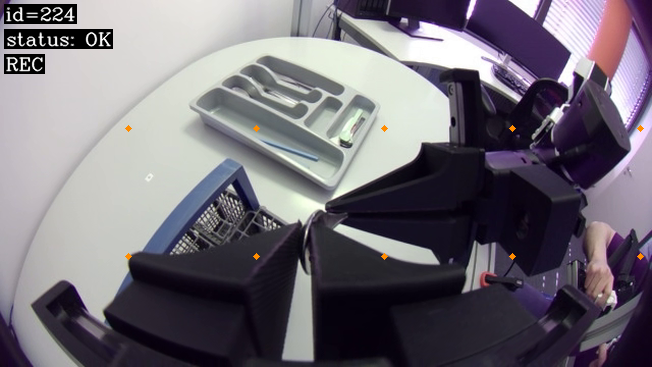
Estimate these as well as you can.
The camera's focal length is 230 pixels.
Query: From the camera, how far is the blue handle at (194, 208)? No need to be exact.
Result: ~14 cm
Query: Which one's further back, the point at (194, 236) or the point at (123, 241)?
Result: the point at (123, 241)
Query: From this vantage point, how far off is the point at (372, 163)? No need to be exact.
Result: ~47 cm
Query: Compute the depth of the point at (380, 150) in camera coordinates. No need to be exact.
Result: ~49 cm
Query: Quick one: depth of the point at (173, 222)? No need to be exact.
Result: ~13 cm
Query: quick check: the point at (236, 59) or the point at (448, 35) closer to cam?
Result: the point at (236, 59)
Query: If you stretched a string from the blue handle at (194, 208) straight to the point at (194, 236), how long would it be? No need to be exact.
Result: ~10 cm
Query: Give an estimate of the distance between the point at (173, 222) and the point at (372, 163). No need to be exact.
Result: ~40 cm
